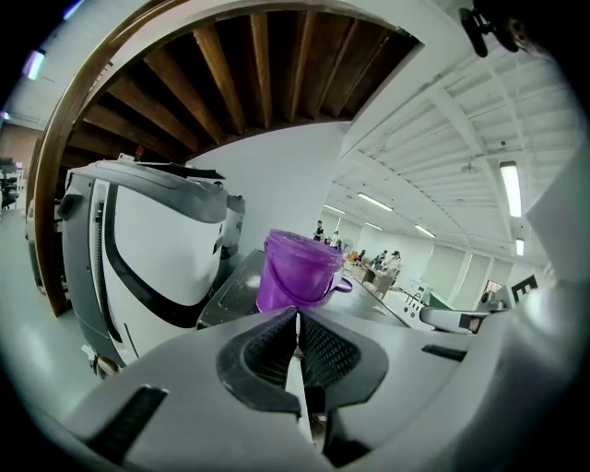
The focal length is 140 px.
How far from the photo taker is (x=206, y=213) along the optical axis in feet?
1.27

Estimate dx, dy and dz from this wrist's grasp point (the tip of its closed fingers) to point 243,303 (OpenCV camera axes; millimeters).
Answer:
(-112, 83, 161)

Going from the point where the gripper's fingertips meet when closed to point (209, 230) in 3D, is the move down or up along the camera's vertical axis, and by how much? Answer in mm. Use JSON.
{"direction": "up", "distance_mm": 85}

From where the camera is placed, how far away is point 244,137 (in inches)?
50.77

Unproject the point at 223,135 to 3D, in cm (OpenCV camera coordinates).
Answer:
(-77.4, -116.9, 123.7)

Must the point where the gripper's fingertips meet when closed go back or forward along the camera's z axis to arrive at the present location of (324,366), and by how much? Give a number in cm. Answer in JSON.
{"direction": "back", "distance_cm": 4.3}

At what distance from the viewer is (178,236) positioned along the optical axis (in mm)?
308

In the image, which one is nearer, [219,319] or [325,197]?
[219,319]

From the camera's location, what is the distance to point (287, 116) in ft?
3.92

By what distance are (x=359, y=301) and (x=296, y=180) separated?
4.517 feet

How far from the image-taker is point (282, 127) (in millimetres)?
1307

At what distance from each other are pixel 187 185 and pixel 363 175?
3421mm

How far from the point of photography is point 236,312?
0.24m

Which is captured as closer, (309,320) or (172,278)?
(309,320)

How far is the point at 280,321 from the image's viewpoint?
0.281 ft

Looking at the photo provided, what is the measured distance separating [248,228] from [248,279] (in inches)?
48.30

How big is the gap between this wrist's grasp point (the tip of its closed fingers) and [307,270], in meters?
0.12

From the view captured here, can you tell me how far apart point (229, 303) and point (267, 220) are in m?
1.33

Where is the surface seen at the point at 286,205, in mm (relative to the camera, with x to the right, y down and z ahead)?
(-76, -387, 1528)

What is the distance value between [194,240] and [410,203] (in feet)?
14.49

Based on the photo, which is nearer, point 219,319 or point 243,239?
point 219,319

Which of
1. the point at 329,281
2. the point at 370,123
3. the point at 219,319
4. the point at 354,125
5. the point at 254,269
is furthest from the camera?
the point at 354,125

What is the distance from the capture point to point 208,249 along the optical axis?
0.44 meters

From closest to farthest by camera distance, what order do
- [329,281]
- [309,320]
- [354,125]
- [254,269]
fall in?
1. [309,320]
2. [329,281]
3. [254,269]
4. [354,125]

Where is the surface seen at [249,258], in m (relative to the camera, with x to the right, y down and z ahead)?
(-0.174, 0.076, 0.538)

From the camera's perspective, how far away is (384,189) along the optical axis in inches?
118.61

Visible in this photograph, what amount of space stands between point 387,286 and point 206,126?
5.00 metres
